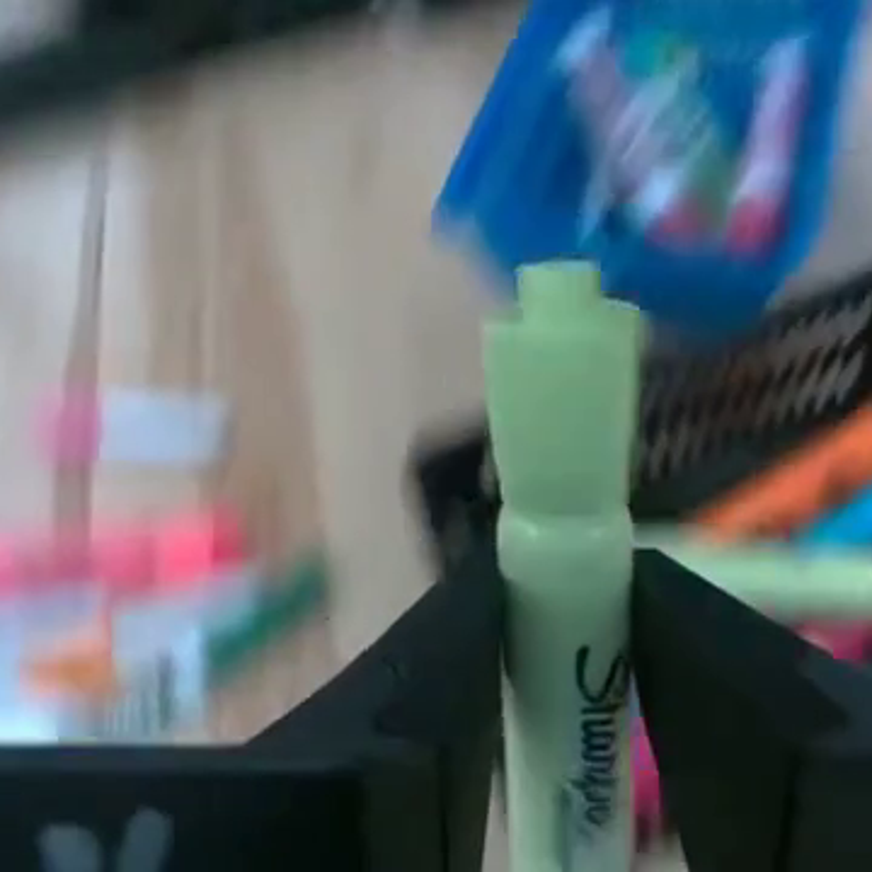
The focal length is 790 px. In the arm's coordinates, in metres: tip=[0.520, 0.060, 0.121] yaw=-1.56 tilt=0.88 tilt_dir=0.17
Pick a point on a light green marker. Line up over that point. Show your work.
Light green marker: pixel (563, 461)
Where the gripper would land: (564, 573)
Offset right in the picture ≈ 0.002 m
Offset up in the picture ≈ 0.006 m
Picture right, in the arm's axes = (cos(yaw), sin(yaw)) = (cos(-1.56), sin(-1.56)) = (0.011, -1.000)
Picture up, in the arm's axes = (-sin(yaw), cos(yaw)) = (1.000, 0.011)
Move = offset right · picture right + offset up · picture up = 0.002 · (0.011, -1.000) + 0.006 · (1.000, 0.011) = (0.006, -0.002) m
Target = tip + move = (0.520, 0.060) + (0.006, -0.002) = (0.526, 0.058) m
Distance to move = √(0.006² + (-0.002)²) = 0.006 m
Already lined up (within 0.02 m)? 0.006 < 0.02, so yes
